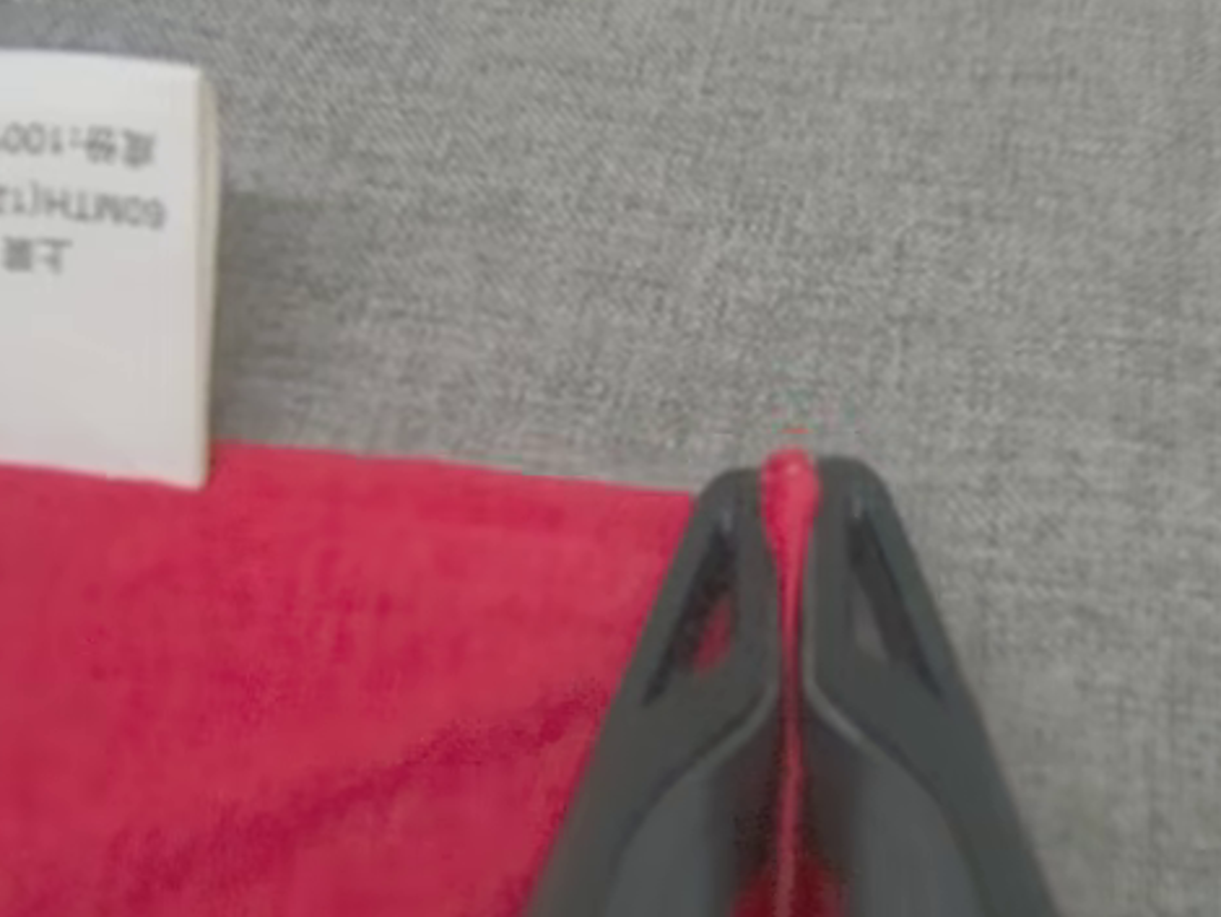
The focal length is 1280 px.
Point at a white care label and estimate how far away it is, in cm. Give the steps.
Location: (50, 175)
Edges: (37, 465), (63, 52)
Apparent size = √((63 - 37)² + (465 - 52)²) = 414 px
True size ≈ 3.1 cm
Distance from the camera = focal length × true size / apparent size = 1280 × 3.1 / 414 = 9.6 cm
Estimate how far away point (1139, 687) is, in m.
0.088
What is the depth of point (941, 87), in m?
0.117
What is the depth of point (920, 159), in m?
0.113
